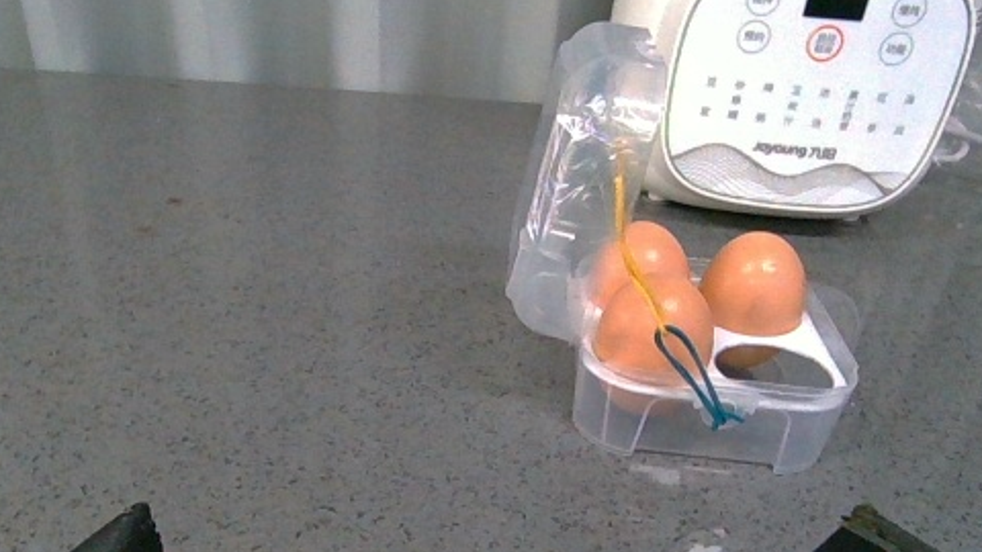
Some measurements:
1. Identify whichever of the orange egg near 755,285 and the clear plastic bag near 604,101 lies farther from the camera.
Measured from the camera, the farther of the orange egg near 755,285 and the clear plastic bag near 604,101 is the orange egg.
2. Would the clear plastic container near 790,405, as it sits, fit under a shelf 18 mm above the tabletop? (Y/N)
N
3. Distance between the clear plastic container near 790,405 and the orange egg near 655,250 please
In the real scene, the clear plastic container near 790,405 and the orange egg near 655,250 are separated by 80 mm, point to point.
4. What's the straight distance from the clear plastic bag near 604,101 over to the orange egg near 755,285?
Measured point to point, the clear plastic bag near 604,101 and the orange egg near 755,285 are 116 mm apart.
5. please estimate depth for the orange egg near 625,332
The orange egg near 625,332 lies at roughly 294 mm from the camera.
